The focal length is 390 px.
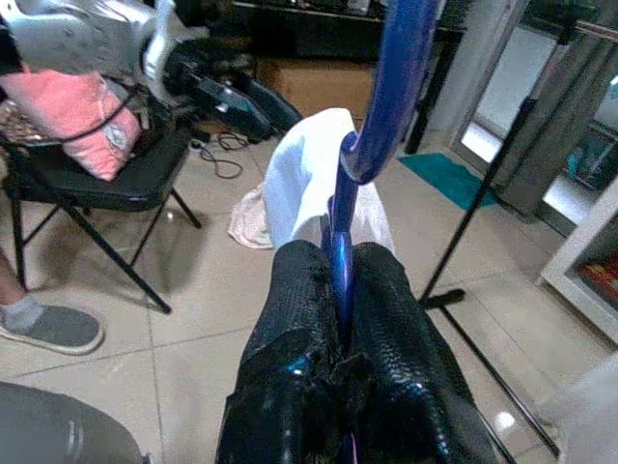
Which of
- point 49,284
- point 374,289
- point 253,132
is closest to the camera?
point 374,289

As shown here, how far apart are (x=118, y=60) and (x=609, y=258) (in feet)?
5.333

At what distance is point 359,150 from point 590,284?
62.85 inches

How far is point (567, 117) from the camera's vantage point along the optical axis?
1.472 metres

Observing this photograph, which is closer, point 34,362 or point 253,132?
point 253,132

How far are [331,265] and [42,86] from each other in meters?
1.012

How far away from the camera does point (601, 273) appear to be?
1326 millimetres

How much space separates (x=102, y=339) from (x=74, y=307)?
149mm

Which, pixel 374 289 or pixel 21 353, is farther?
pixel 21 353

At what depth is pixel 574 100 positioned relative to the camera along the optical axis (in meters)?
1.449

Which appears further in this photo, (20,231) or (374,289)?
(20,231)

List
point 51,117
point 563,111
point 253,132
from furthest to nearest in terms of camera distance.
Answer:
point 563,111 → point 51,117 → point 253,132

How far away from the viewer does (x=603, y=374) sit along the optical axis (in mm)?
859

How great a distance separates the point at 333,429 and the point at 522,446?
1158 mm

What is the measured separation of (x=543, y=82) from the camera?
848 millimetres

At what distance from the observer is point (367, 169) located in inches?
3.04

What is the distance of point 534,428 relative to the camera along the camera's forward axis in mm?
997

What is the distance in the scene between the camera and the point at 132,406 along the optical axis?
3.064 ft

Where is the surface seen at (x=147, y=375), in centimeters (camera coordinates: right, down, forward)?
(-41.0, 37.6, 98.9)

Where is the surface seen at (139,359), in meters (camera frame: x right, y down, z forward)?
(-0.443, 0.345, 1.019)

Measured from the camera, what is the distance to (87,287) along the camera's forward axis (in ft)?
3.831

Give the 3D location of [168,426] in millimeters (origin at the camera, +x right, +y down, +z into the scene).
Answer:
(-326, 465, 906)

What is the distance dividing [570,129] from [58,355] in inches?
72.81
